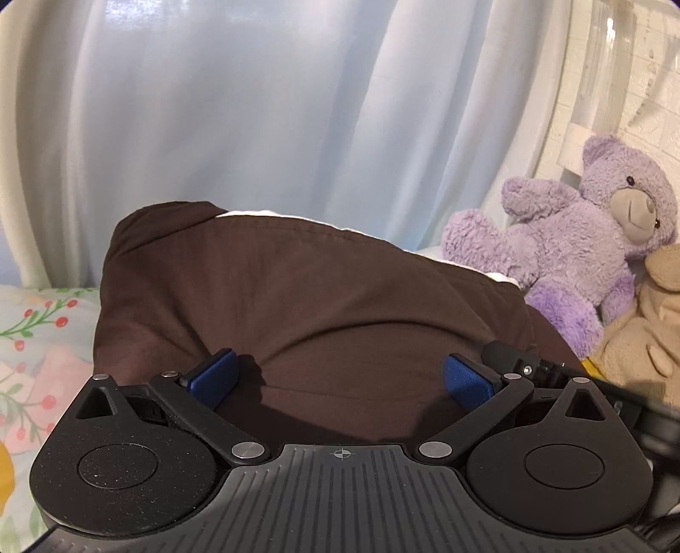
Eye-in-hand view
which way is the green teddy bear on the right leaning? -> The teddy is purple, not green; it leans right.
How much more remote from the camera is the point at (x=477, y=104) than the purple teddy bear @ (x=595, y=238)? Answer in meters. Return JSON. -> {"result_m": 0.085}
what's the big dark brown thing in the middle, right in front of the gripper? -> It looks like a pillow or cushion in a dark brown fabric cover.
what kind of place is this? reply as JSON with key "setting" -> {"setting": "indoors, looks like a bed by a curtained window"}
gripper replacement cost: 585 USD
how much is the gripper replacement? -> The gripper replacement costs 585 USD.
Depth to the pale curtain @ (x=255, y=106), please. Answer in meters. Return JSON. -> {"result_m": 0.355}
